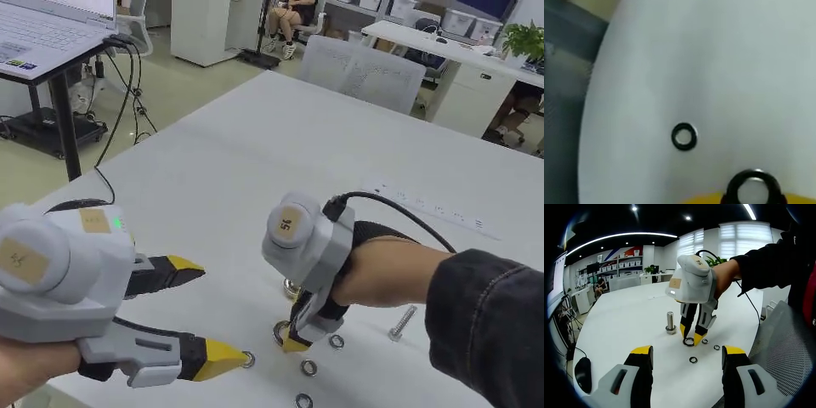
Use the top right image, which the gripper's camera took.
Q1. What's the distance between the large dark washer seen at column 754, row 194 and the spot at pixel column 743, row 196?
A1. 0.007 m

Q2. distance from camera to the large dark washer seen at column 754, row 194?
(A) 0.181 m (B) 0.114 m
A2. B

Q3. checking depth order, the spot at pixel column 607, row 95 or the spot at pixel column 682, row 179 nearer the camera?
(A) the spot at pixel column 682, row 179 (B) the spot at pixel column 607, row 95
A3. A

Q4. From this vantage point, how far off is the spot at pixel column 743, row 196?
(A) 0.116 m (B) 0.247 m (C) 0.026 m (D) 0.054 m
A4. A

